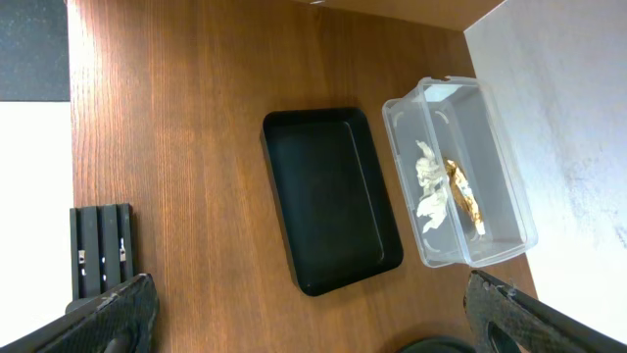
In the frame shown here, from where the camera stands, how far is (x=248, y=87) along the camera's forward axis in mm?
504

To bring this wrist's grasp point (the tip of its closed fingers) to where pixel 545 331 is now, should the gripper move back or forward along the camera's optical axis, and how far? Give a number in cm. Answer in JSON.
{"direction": "back", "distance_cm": 3.2}

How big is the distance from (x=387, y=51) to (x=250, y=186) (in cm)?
41.3

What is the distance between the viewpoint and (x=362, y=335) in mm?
485

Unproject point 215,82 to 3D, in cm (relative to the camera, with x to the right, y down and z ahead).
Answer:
(-15.2, -14.4, 48.3)

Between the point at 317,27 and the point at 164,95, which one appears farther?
the point at 317,27

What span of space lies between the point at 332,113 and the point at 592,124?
0.470 metres

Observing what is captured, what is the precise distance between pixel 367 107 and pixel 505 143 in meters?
0.349

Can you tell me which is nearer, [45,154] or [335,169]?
[45,154]

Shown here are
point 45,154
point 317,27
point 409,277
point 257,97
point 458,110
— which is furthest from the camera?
point 458,110

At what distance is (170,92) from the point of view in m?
0.452

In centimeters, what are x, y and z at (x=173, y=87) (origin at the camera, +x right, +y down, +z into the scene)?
(-20.3, -12.9, 45.6)

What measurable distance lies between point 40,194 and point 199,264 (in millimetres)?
206

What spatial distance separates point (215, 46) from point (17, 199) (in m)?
0.327

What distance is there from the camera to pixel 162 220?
0.408m

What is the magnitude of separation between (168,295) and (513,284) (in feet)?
2.157

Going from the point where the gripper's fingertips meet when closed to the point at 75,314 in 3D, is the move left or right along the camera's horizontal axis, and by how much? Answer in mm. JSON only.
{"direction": "left", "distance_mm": 51}

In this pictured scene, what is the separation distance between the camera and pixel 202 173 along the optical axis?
443 millimetres

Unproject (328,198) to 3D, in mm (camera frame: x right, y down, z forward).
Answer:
(22, 34, 515)

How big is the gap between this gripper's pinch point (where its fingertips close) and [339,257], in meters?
0.414

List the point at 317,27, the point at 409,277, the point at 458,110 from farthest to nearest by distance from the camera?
the point at 458,110 → the point at 317,27 → the point at 409,277

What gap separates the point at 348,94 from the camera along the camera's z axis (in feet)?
1.918

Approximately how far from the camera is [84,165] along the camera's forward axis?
38.8cm

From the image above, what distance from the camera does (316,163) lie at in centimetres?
52.1

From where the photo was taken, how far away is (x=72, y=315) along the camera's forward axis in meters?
0.068

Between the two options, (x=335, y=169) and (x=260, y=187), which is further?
(x=335, y=169)

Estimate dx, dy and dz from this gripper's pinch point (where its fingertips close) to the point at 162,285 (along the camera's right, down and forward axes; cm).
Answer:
(-18.8, 10.0, 29.5)
